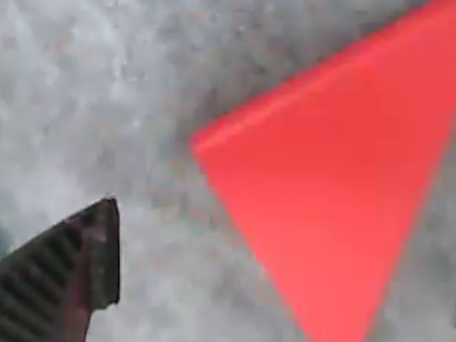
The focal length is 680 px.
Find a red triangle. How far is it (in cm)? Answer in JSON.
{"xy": [320, 168], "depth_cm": 13.5}
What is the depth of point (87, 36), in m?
0.134
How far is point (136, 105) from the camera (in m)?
0.138
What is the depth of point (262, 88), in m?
0.137
